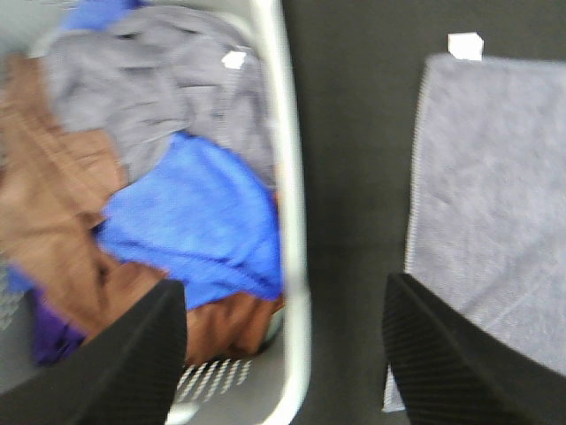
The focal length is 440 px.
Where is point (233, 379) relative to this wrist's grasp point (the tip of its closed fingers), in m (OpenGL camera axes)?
(-0.036, -0.109, -0.211)

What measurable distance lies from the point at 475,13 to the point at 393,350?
42.0 centimetres

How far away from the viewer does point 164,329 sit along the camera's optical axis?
99 mm

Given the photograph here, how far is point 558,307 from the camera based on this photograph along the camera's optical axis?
15.81 inches

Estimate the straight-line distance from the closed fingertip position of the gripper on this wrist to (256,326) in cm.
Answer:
28.4

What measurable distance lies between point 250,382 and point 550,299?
284 mm

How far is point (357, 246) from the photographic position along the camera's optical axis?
420 mm

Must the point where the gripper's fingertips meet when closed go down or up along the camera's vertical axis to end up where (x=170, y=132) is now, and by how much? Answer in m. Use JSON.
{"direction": "up", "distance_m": 0.081}

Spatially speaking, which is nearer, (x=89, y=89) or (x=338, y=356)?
(x=89, y=89)

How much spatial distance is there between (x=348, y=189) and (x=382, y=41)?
152mm

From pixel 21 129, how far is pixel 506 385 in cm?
40.4

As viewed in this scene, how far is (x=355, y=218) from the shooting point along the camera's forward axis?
1.387 ft

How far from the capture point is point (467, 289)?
0.41m

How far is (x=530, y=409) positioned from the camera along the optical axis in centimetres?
6.1

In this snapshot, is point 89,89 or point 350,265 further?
point 350,265

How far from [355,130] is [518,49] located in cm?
17.6

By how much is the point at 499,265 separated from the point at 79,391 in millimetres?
414

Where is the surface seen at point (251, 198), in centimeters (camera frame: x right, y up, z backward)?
(-2.5, -0.5, -36.4)

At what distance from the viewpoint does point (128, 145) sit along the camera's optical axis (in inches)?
13.86

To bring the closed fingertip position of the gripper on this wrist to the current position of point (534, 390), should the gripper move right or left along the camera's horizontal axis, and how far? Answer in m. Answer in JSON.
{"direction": "right", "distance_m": 0.039}

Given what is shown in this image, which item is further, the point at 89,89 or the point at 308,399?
the point at 308,399

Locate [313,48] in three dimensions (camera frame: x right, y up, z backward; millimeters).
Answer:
(32, 146, -441)

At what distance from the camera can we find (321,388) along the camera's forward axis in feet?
1.34

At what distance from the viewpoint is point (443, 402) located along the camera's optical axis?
0.09m

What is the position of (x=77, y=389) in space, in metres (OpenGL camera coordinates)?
(-0.032, -0.030, -0.069)
